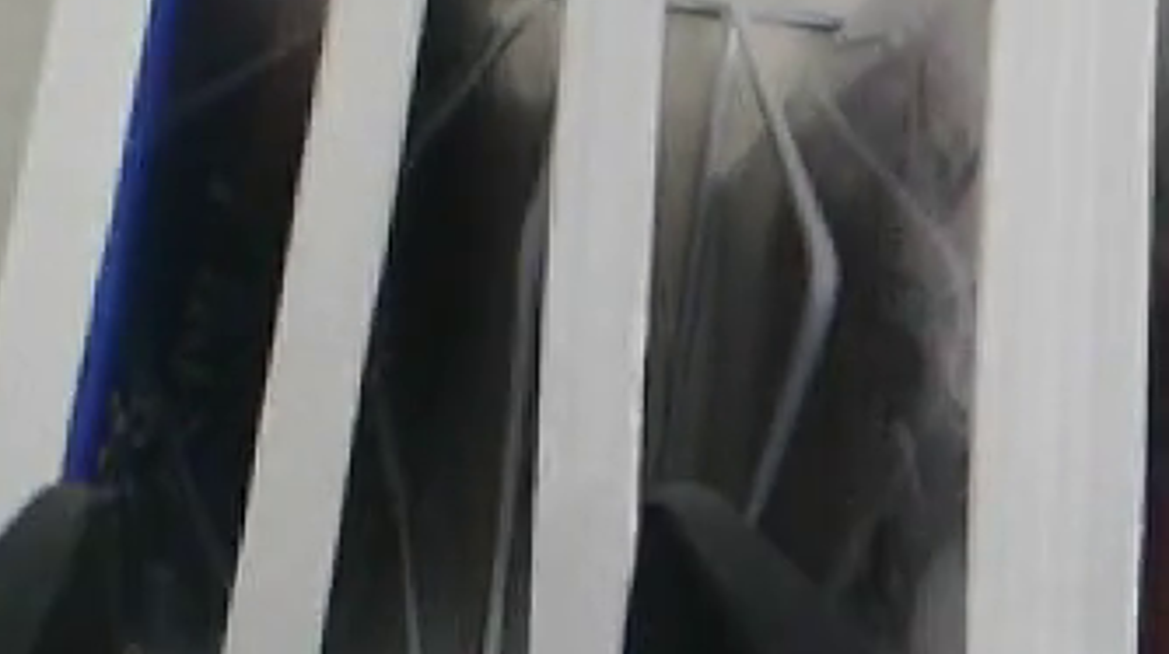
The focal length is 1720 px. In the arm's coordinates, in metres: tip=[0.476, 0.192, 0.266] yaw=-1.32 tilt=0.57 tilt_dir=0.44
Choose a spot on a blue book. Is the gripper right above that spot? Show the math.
Blue book: at (148, 103)
Where the gripper would land: (504, 534)
Error right in the image ≈ -0.038 m
Error up in the image ≈ 0.054 m
Image right, in the arm's axes = (cos(yaw), sin(yaw)) = (cos(-1.32), sin(-1.32)) = (0.248, -0.969)
Image up, in the arm's axes = (-sin(yaw), cos(yaw)) = (0.969, 0.248)
Move = error right * image right + error up * image up = -0.038 * (0.248, -0.969) + 0.054 * (0.969, 0.248) = (0.043, 0.050) m
Target = tip + move = (0.476, 0.192) + (0.043, 0.050) = (0.519, 0.242) m
Distance to move = sqrt(0.043^2 + 0.050^2) = 0.066 m
Lined up (within 0.02 m)? 0.066 >= 0.02, so no
